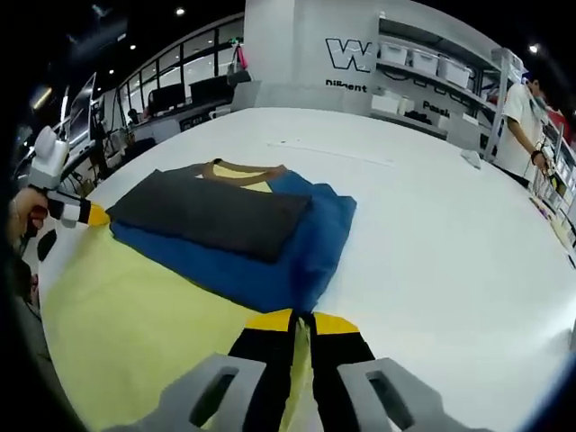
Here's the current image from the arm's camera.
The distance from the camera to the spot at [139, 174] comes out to 0.310 m.
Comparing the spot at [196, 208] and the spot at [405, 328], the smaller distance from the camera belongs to the spot at [405, 328].
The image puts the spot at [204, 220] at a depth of 0.187 m.
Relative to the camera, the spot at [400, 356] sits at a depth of 0.094 m.
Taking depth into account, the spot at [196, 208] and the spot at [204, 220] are 0.029 m apart.
